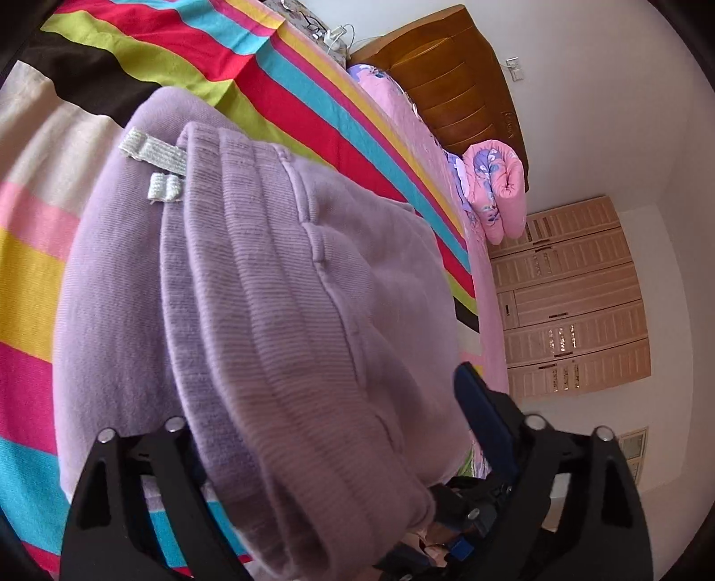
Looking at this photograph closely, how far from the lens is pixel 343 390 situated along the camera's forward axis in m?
0.09

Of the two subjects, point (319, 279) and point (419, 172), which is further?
point (419, 172)

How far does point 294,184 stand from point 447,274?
0.43 meters

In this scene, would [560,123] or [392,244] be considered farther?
[560,123]

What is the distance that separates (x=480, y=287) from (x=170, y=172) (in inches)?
56.54

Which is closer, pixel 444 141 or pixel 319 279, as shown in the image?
pixel 319 279

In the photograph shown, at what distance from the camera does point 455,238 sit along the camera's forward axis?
63.7 cm

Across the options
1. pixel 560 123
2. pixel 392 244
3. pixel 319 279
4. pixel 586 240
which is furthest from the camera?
pixel 586 240

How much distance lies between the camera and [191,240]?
82 mm

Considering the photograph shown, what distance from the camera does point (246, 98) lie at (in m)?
0.17

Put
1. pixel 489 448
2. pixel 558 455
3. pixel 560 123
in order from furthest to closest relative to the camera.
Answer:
pixel 560 123
pixel 489 448
pixel 558 455

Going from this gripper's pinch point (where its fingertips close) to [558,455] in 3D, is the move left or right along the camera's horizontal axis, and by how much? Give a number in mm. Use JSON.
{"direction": "right", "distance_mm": 55}

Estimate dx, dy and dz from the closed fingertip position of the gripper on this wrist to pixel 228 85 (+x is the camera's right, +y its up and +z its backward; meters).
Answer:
(-0.098, 0.194, -0.018)

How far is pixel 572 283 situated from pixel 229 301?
3.02 metres

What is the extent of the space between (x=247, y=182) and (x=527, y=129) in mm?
2256

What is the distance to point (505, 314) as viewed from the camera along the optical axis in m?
2.58

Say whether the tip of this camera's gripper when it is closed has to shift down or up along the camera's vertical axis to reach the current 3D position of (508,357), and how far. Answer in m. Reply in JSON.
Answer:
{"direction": "down", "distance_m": 0.615}

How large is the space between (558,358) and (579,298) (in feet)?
2.04

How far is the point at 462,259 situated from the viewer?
0.65m

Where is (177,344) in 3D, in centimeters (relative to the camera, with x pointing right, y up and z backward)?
(-5.9, -1.7, -7.6)

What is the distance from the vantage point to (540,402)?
6.953ft

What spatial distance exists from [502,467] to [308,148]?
271mm

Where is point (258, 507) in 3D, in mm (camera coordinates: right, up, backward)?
(-34, -74, -70)

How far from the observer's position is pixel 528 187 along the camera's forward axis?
200.4 centimetres

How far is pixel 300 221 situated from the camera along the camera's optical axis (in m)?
0.12

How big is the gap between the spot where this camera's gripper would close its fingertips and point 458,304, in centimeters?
44.8

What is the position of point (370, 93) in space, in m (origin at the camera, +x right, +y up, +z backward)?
(0.057, 0.808, -0.903)
